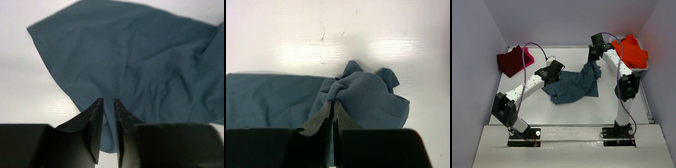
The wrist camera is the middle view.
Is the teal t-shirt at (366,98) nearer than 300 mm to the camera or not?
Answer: yep
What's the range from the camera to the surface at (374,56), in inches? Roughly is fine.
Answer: 11 in
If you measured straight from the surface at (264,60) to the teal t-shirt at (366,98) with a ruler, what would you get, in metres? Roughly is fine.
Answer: 0.27 m
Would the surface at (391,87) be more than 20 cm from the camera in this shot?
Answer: yep
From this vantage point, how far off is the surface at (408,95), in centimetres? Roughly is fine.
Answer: 28 cm
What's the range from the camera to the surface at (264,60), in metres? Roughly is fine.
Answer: 0.32 m
